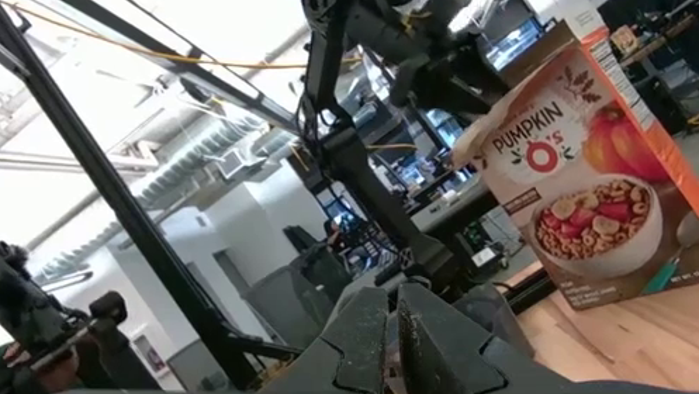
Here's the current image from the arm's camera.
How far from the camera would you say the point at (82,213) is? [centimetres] 472.3 centimetres.
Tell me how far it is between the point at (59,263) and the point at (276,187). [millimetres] 2472 millimetres.
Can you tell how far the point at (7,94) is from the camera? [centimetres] 299.7 centimetres.
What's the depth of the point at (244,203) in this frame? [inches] 215.2 inches.
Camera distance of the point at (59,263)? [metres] 4.809 metres.
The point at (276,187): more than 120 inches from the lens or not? Yep.
